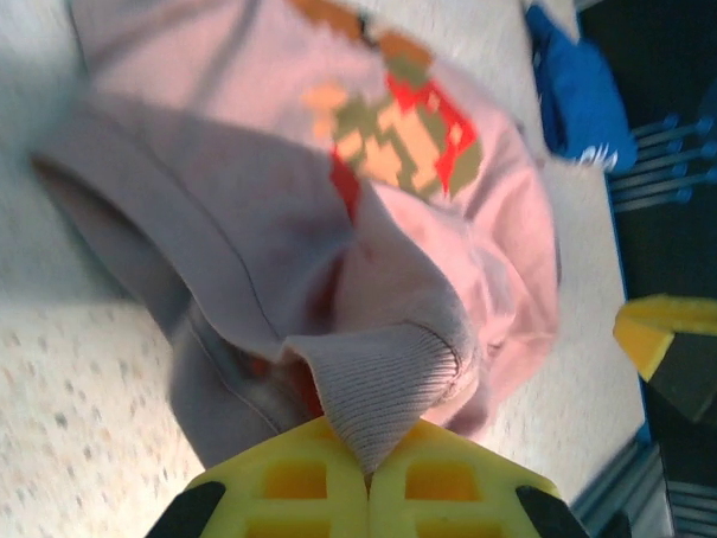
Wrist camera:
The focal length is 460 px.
the surface at (217, 293)–the surface at (309, 161) distance ... 74 millimetres.
the surface at (205, 217) distance from lens ... 178 millimetres.
farther from viewpoint the surface at (600, 242) vs the surface at (146, 340) ... The surface at (600, 242).
camera-to-surface at (57, 426) distance ... 165 millimetres.
estimated depth of the surface at (217, 293) ... 163 millimetres.
depth of the surface at (309, 161) ... 202 millimetres.
the surface at (373, 447) camera range ... 71 millimetres.
